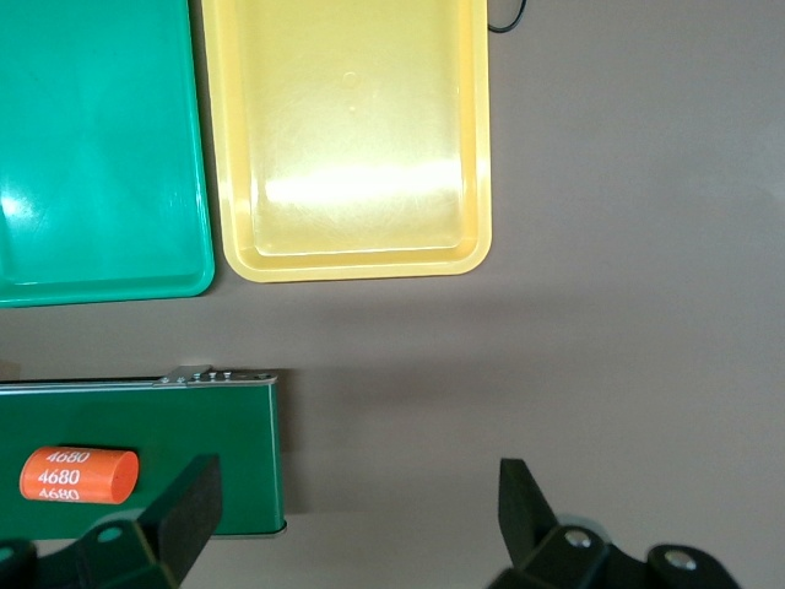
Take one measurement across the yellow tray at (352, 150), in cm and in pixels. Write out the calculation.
Physical size ≈ 26.5 cm
Opposite edges: (215, 141), (489, 135)
Size in the image = √((489 − 215)² + (141 − 135)²) = 274 px
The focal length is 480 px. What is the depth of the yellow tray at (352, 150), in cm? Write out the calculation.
Depth = focal length × physical size / size in the image = 480 × 26.5 / 274 = 46.4 cm
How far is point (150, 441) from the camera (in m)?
0.452
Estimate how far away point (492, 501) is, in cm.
52.9
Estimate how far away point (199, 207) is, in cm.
47.3
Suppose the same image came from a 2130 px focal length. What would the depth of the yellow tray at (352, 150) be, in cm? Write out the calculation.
Depth = focal length × physical size / size in the image = 2130 × 26.5 / 274 = 206.0 cm
